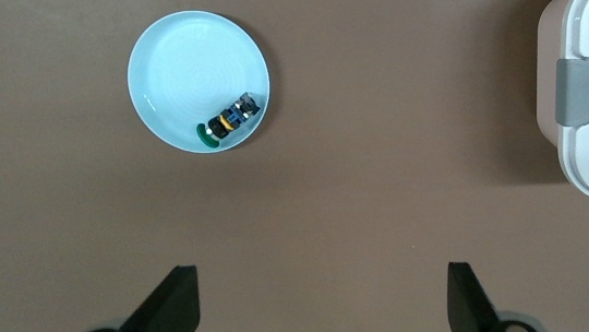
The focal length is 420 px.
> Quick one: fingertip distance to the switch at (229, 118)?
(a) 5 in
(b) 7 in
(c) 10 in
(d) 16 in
d
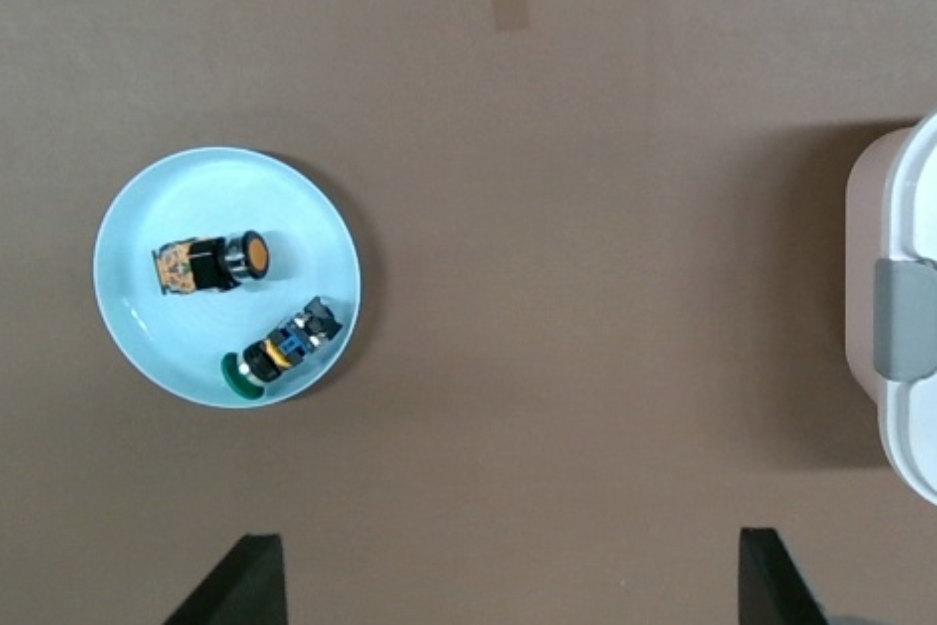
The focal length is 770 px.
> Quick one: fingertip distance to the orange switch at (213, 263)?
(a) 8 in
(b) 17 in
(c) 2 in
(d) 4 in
b
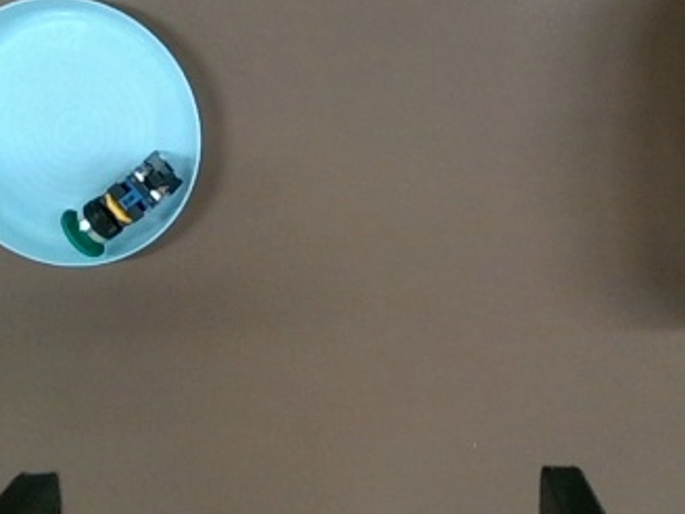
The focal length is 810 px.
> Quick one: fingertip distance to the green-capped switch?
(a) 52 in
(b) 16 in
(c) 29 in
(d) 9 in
b
